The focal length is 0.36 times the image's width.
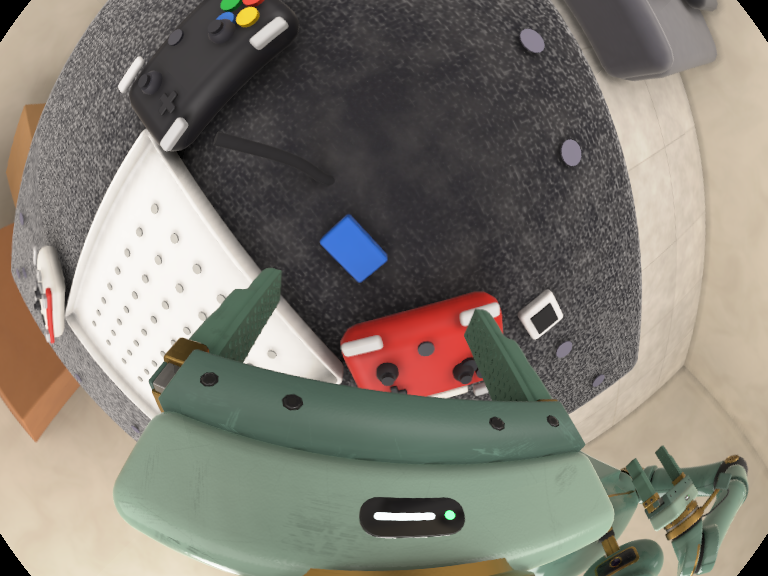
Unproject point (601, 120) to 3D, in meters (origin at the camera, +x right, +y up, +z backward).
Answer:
(0.240, 0.185, -0.195)

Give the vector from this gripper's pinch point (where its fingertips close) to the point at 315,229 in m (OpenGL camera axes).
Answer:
(-0.061, 0.064, -0.095)

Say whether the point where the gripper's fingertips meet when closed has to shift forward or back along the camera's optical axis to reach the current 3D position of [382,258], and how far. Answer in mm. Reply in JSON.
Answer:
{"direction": "forward", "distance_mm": 94}

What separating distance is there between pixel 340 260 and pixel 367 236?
0.033m

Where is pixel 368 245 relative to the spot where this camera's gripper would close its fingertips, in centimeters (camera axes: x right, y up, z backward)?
(-1.1, 4.7, -8.8)

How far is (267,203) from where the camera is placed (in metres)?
0.234

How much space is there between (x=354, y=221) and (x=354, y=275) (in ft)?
0.163

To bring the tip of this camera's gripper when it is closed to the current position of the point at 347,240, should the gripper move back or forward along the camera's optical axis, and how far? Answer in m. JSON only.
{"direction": "forward", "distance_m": 0.085}

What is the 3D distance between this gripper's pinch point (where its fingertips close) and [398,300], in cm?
13.1

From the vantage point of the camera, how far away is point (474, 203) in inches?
9.46

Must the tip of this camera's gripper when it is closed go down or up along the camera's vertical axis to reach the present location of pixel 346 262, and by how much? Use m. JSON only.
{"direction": "up", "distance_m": 0.033}

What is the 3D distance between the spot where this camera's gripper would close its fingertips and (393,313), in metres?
0.138

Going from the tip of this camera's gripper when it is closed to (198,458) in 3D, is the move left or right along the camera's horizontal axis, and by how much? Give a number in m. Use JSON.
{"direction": "left", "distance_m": 0.030}

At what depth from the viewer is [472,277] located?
273 mm

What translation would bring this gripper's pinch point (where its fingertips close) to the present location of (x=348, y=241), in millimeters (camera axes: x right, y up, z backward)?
(-28, 51, -86)

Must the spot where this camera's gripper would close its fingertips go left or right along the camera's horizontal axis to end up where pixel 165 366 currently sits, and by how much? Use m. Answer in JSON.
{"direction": "left", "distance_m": 0.061}

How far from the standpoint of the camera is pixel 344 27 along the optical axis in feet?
0.538

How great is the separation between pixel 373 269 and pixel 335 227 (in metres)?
0.052

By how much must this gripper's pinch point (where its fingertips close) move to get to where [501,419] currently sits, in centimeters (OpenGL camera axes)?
(3.4, -2.5, 9.0)

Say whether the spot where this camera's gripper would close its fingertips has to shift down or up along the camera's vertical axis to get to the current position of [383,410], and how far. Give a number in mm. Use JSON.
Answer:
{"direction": "down", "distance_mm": 18}
